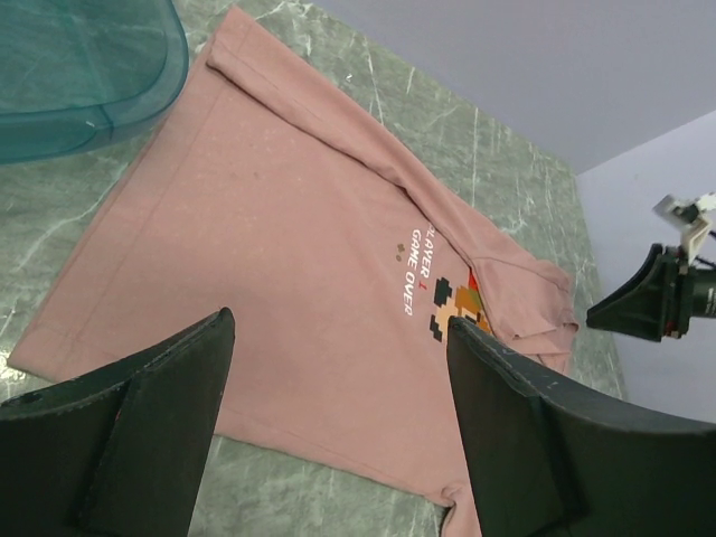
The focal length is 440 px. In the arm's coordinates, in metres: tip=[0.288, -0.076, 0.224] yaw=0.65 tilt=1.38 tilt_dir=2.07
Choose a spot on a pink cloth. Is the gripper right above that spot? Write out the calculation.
Pink cloth: at (272, 206)
Where the gripper would land: (158, 398)
Offset right in the picture: about 0.063 m
Offset up in the picture: about 0.181 m
Picture right, in the arm's axes = (cos(yaw), sin(yaw)) = (cos(0.65), sin(0.65)) = (0.796, 0.605)
Picture up, in the arm's axes = (-sin(yaw), cos(yaw)) = (-0.605, 0.796)
Move = offset right * picture right + offset up * picture up = 0.063 * (0.796, 0.605) + 0.181 * (-0.605, 0.796) = (-0.059, 0.182) m
Target = tip + move = (0.288, -0.076) + (-0.059, 0.182) = (0.229, 0.106) m
Distance to move = sqrt((-0.059)^2 + 0.182^2) = 0.191 m
Lined up (within 0.02 m)? 0.191 >= 0.02, so no
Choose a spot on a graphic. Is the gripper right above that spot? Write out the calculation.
Graphic: at (463, 302)
Where the gripper would land: (158, 398)
Offset right in the picture: about 0.333 m
Offset up in the picture: about 0.154 m
Picture right, in the arm's axes = (cos(yaw), sin(yaw)) = (cos(0.65), sin(0.65)) = (0.796, 0.605)
Picture up, in the arm's axes = (-sin(yaw), cos(yaw)) = (-0.605, 0.796)
Move = offset right * picture right + offset up * picture up = 0.333 * (0.796, 0.605) + 0.154 * (-0.605, 0.796) = (0.172, 0.324) m
Target = tip + move = (0.288, -0.076) + (0.172, 0.324) = (0.460, 0.248) m
Distance to move = sqrt(0.172^2 + 0.324^2) = 0.367 m
Lined up (within 0.02 m)? 0.367 >= 0.02, so no
